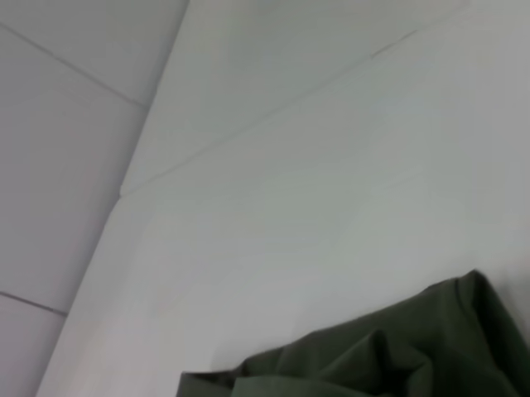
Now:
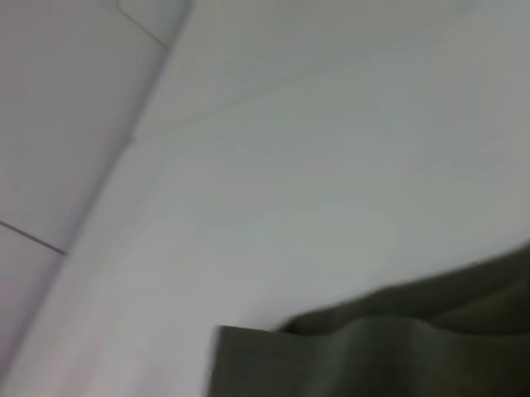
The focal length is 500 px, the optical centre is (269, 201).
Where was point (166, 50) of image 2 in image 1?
[138, 109]
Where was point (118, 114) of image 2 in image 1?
[101, 175]
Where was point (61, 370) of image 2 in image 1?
out of view
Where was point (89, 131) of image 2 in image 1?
[75, 195]
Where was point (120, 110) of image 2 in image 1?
[102, 171]
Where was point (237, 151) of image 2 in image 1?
[205, 198]
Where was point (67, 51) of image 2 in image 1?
[46, 125]
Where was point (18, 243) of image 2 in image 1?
[21, 311]
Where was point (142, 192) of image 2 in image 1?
[129, 246]
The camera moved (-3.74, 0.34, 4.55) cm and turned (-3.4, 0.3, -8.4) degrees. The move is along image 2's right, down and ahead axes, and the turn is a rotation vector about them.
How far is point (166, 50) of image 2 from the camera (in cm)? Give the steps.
In image 1: (138, 109)
Lens distortion: small
With the camera's turn undone = (138, 109) rotated by (3.4, -0.3, 8.4) degrees = (151, 59)
Shift in x = 151 − 166 = -15 px
Pixels from centre = 151 − 269 = -118 px
Depth = (focal length × move right − pixels from centre × move ahead) ÷ shift = (500 × (-3.74) − (-118) × 4.55) ÷ (-15) = (-1870 − (-536.9)) ÷ (-15) = -1333.1 ÷ (-15) = 88.9 cm
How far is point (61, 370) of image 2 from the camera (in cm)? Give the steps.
In image 1: out of view, so can't triangulate
Depth ≈ 56.1 cm
